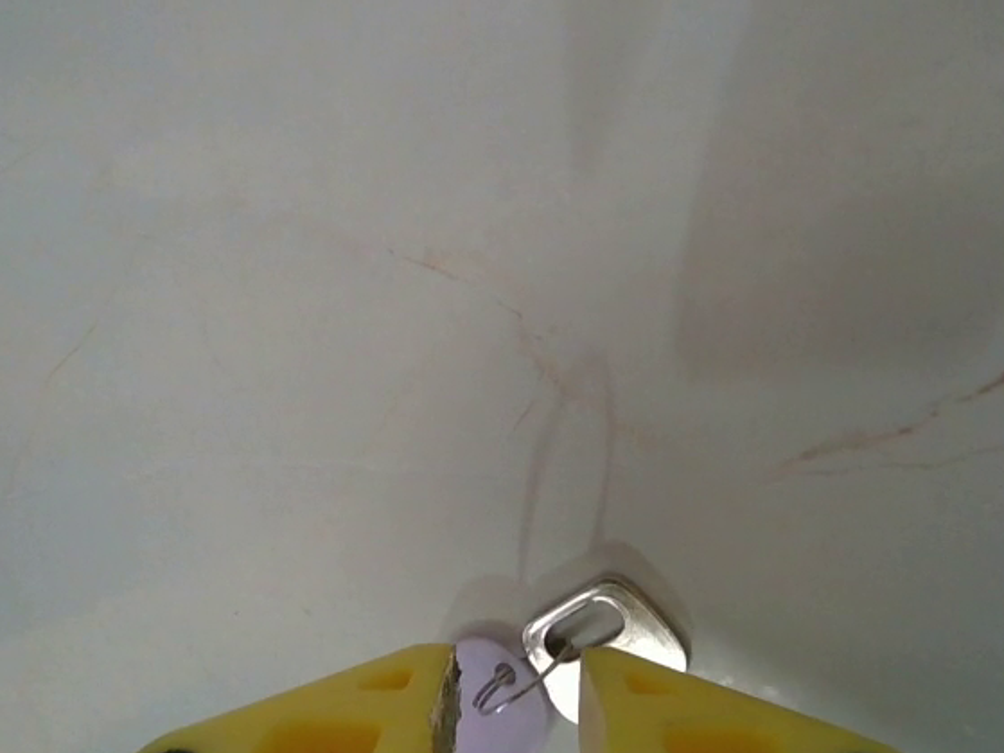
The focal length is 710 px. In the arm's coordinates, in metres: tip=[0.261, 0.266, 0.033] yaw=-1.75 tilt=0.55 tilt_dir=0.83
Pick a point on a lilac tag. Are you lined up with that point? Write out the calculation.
Lilac tag: at (500, 743)
Spot straight below the gripper: (576, 622)
Offset right in the image ≈ -0.014 m
Offset up in the image ≈ -0.026 m
Image right, in the arm's axes = (cos(yaw), sin(yaw)) = (cos(-1.75), sin(-1.75)) = (-0.178, -0.984)
Image up, in the arm's axes = (-sin(yaw), cos(yaw)) = (0.984, -0.178)
Move = offset right × image right + offset up × image up = -0.014 × (-0.178, -0.984) + (-0.026) × (0.984, -0.178) = (-0.023, 0.018) m
Target = tip + move = (0.261, 0.266) + (-0.023, 0.018) = (0.238, 0.284) m
Length of the move = √((-0.023)² + 0.018²) = 0.029 m
Lined up (within 0.02 m)? 0.029 ≥ 0.02, so no
